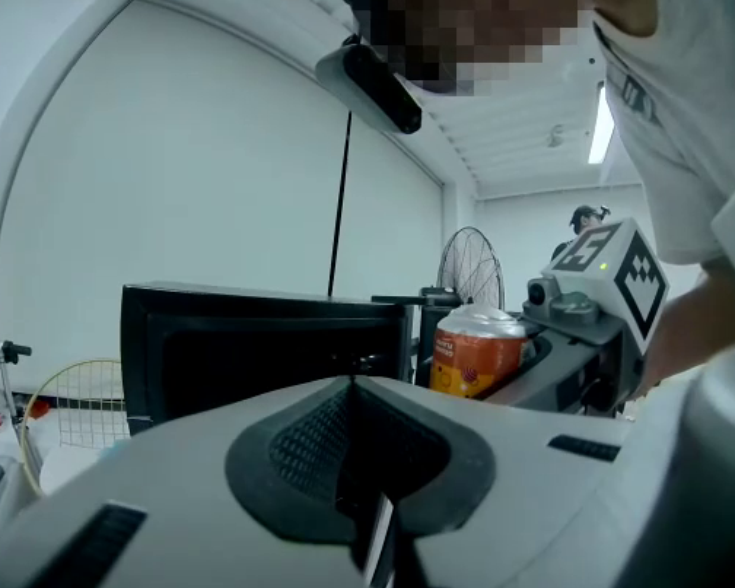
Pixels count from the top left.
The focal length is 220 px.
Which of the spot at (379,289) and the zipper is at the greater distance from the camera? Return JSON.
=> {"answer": null}
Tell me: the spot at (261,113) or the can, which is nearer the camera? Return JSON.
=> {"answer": "can"}
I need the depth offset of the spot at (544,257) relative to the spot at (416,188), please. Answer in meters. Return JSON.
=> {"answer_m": 0.46}
